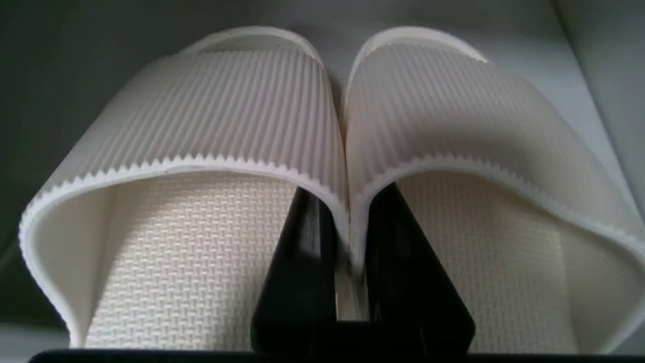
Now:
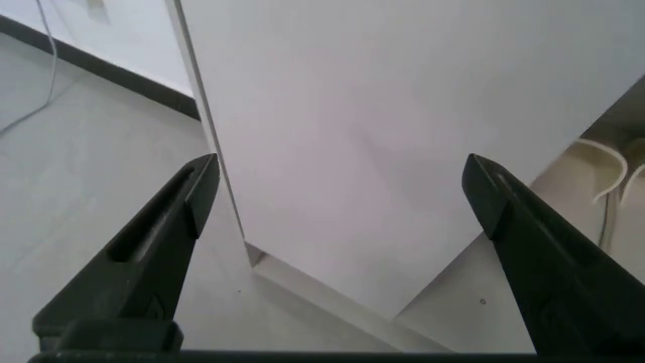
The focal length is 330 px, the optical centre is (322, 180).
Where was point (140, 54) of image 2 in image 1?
out of view
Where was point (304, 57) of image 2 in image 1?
out of view
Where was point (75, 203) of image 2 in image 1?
out of view
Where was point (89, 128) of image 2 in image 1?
out of view
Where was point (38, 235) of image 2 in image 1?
out of view
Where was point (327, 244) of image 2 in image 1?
out of view
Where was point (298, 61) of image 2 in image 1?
out of view
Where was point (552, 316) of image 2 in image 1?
on the gripper
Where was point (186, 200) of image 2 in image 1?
on the gripper
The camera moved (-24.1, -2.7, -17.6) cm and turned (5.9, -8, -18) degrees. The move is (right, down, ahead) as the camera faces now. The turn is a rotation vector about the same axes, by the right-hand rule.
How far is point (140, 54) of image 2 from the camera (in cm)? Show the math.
In image 1: out of view, so can't triangulate
Estimated depth ≈ 79.8 cm
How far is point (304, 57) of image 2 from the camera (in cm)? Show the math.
In image 1: out of view, so can't triangulate
Estimated depth ≈ 23.3 cm
